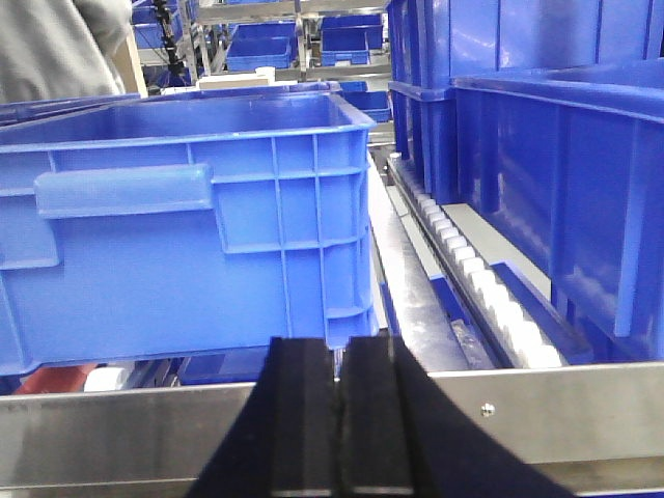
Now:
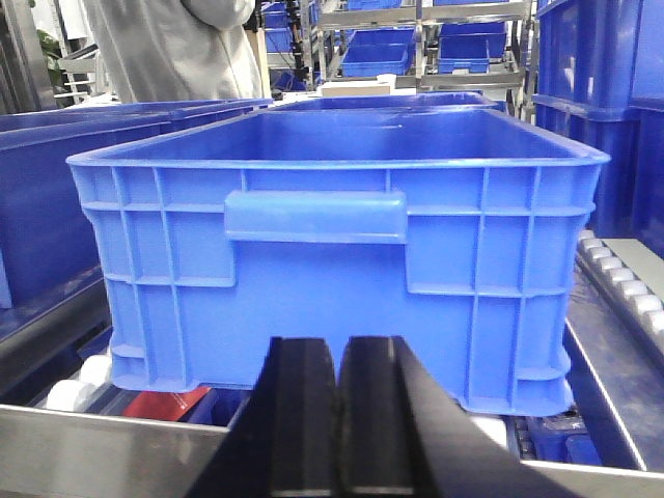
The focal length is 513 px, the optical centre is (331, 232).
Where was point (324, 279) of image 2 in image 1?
[147, 249]
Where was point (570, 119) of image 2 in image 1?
[410, 102]
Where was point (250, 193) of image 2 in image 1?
[60, 174]
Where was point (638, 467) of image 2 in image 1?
hidden
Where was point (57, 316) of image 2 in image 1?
out of view
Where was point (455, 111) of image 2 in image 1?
[305, 97]
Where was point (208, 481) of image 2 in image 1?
on the gripper
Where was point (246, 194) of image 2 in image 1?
[56, 175]
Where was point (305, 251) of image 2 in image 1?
[125, 225]
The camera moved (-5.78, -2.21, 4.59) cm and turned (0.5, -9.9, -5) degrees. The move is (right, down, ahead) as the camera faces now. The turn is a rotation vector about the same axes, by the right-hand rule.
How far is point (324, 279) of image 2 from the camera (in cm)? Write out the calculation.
Match in image 1: (147, 249)
Lens distortion: small
Corrected for the turn = (147, 249) rotated by (-0.5, 9.9, 5) degrees = (241, 241)
Shift in x = 241 - 324 = -83 px
Pixels from centre = 241 - 331 = -90 px
Depth = (focal length * move right - pixels from centre * move ahead) / shift = (513 * (-5.78) - (-90) * 4.59) / (-83) = (-2965.14 - (-413.1)) / (-83) = -2552.04 / (-83) = 30.7 cm
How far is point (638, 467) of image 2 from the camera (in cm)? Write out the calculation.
Match in image 1: hidden, so can't triangulate
Depth ~ 26.1 cm
